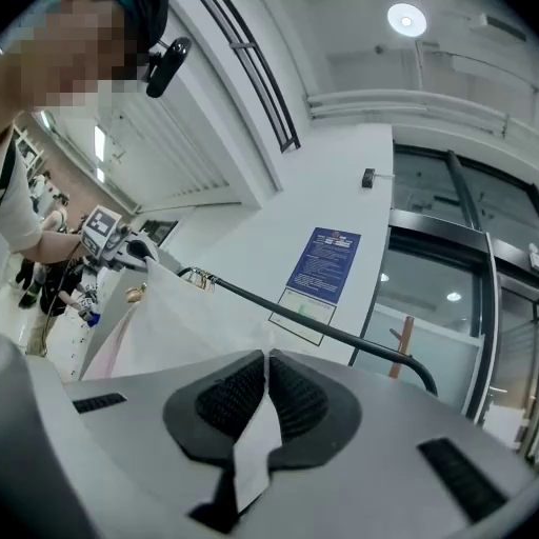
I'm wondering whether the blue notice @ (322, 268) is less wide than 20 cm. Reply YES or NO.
NO
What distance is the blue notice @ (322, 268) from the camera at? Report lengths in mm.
The blue notice @ (322, 268) lies at roughly 849 mm from the camera.
